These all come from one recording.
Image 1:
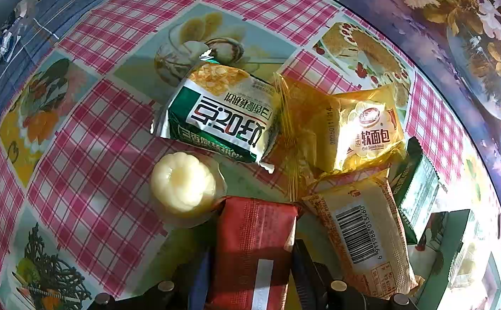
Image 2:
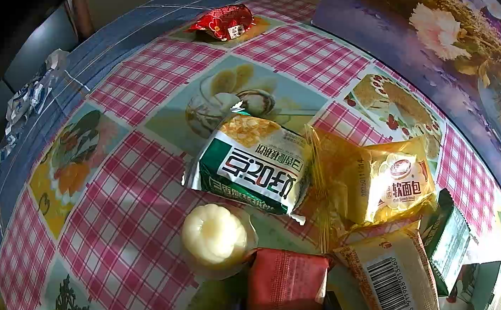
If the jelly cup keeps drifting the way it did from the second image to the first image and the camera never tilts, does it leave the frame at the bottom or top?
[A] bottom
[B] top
[B]
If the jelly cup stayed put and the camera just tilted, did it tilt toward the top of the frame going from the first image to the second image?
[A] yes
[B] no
[A]
